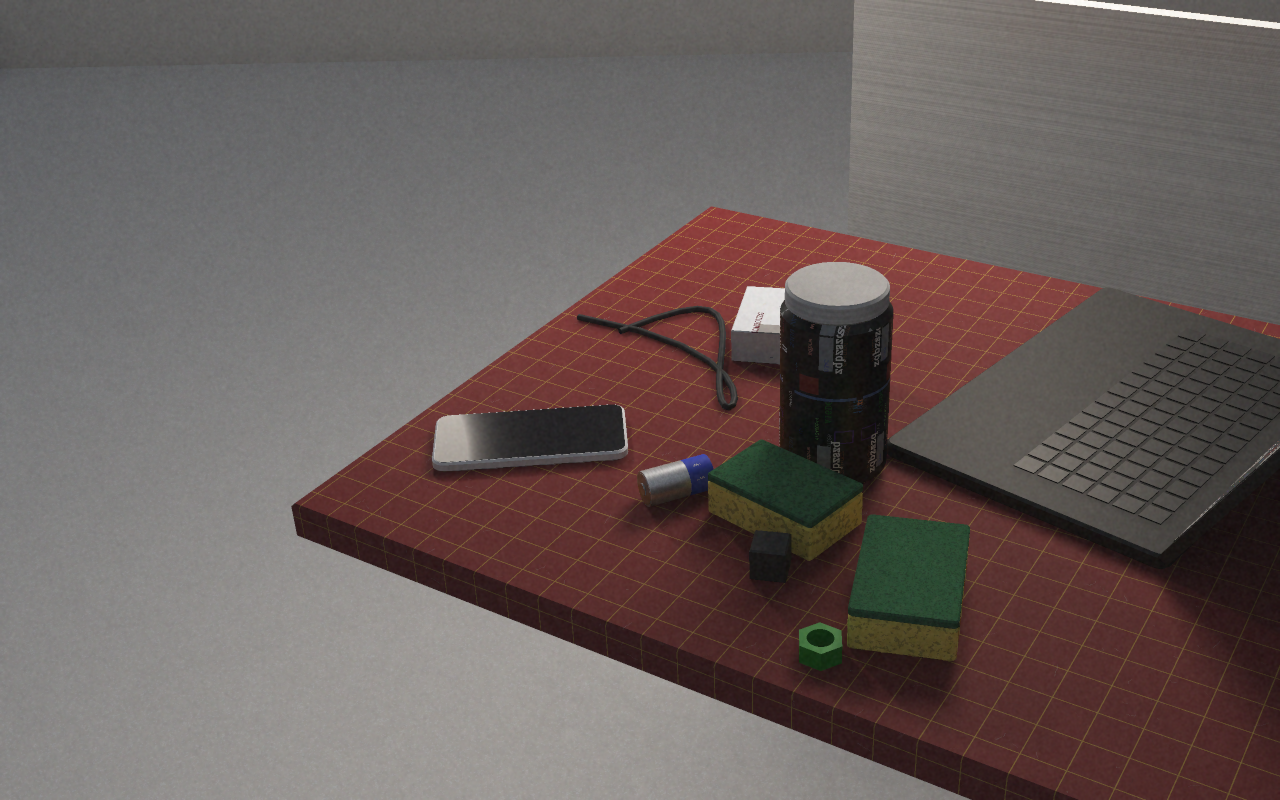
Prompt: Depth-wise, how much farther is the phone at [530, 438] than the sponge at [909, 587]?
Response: around 211 mm

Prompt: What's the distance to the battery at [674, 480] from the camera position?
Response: around 1045 mm

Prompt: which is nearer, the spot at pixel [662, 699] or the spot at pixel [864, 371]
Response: the spot at pixel [864, 371]

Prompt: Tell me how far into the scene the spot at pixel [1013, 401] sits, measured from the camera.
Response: around 1132 mm

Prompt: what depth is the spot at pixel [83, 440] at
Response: around 2919 mm

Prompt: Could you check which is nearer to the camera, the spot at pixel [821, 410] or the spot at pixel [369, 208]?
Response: the spot at pixel [821, 410]

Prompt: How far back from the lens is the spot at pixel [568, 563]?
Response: around 1002 mm

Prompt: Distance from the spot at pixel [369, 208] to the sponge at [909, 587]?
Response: around 3115 mm

